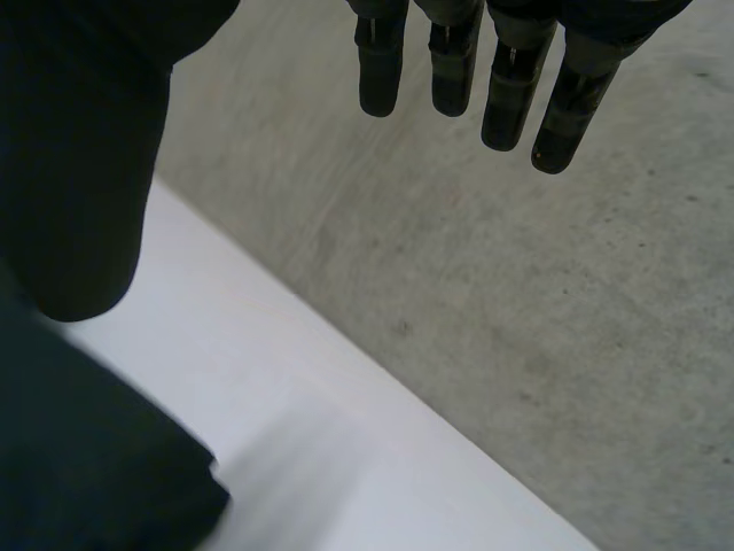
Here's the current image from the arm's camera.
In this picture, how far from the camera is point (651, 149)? 561 millimeters.
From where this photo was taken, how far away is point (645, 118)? 560 millimeters.
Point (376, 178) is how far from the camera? 687 millimeters.
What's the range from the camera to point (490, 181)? 632 millimeters.
